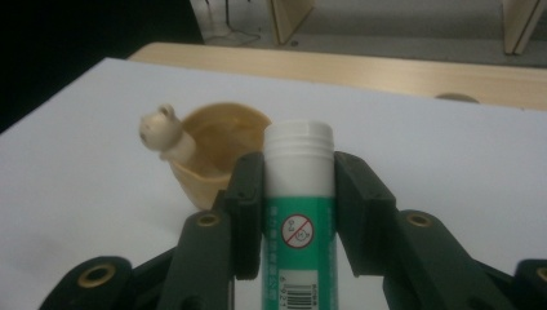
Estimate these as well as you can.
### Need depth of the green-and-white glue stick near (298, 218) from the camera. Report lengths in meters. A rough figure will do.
About 0.07 meters.

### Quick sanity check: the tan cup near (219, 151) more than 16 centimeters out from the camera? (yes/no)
Yes.

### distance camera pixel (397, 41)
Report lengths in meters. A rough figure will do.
About 1.55 meters.

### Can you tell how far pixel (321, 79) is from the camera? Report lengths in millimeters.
About 374 millimeters.

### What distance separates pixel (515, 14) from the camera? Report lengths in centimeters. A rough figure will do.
About 130 centimeters.

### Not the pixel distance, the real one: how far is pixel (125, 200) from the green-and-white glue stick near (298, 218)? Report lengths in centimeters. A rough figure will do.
About 25 centimeters.

